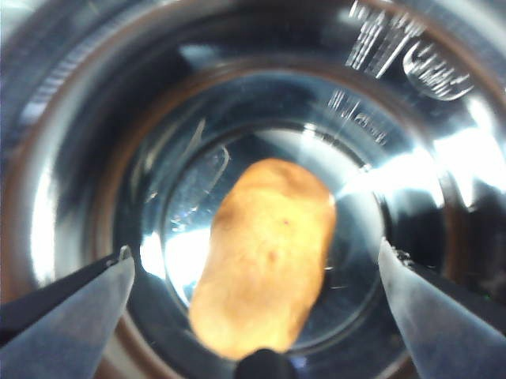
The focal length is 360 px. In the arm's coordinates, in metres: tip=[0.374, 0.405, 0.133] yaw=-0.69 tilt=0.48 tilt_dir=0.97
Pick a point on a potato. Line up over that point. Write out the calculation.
Potato: at (264, 257)
Where the gripper would land: (260, 254)
Offset right in the image ~ 0.002 m
Offset up in the image ~ -0.001 m
Image right, in the arm's axes = (cos(yaw), sin(yaw)) = (cos(-0.69), sin(-0.69)) = (0.771, -0.637)
Image up, in the arm's axes = (-sin(yaw), cos(yaw)) = (0.637, 0.771)
Move = offset right * image right + offset up * image up = 0.002 * (0.771, -0.637) + (-0.001) * (0.637, 0.771) = (0.001, -0.002) m
New position = tip + move = (0.374, 0.405) + (0.001, -0.002) = (0.375, 0.403) m
Length of the move = sqrt(0.001**2 + (-0.002)**2) = 0.002 m
Lined up to begin with (within 0.02 m)? 0.002 < 0.02, so yes
